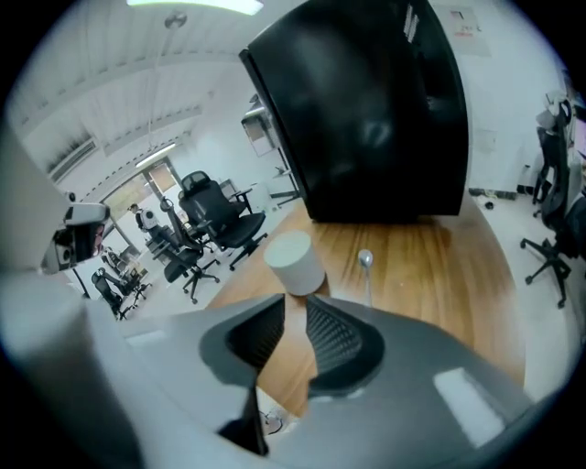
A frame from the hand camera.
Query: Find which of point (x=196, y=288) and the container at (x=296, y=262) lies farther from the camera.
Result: point (x=196, y=288)
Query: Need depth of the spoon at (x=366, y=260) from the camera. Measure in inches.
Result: around 9.1 in
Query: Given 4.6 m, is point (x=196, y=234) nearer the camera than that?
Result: yes
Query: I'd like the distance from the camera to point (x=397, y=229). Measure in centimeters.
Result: around 26.2 cm
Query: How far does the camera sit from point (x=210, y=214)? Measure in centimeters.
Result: around 136.1 cm
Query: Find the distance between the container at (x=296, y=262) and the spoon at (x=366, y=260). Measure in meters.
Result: around 0.137 m
